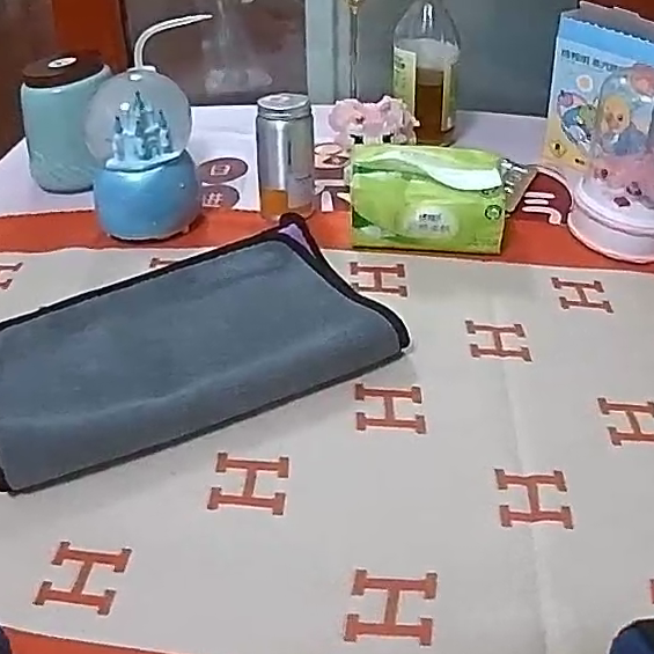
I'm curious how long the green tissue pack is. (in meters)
approximately 0.142m
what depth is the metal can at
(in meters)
approximately 0.591m
